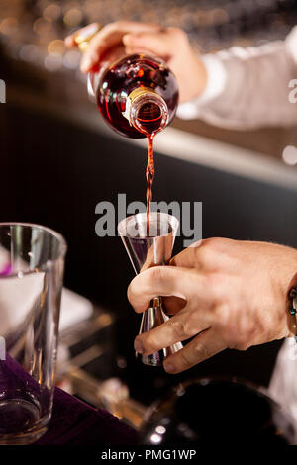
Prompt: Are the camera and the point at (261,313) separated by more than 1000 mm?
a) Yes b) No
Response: b

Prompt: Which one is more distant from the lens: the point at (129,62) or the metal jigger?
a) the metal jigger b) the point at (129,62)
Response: b

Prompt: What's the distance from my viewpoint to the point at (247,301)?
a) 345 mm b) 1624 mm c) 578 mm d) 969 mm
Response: c

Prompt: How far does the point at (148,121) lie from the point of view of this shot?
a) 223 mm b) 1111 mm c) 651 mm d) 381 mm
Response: c

